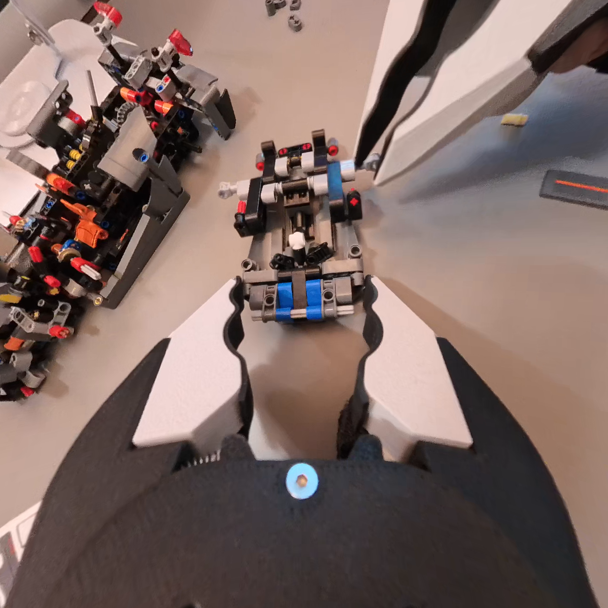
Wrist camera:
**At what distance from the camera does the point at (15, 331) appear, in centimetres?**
~17 centimetres

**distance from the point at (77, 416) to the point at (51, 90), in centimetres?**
~31 centimetres

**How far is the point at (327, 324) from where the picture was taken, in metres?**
~0.15 metres

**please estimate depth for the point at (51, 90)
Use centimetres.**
~25 centimetres

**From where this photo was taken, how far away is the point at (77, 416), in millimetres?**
~174 millimetres

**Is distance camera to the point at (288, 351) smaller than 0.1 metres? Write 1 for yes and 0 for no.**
0

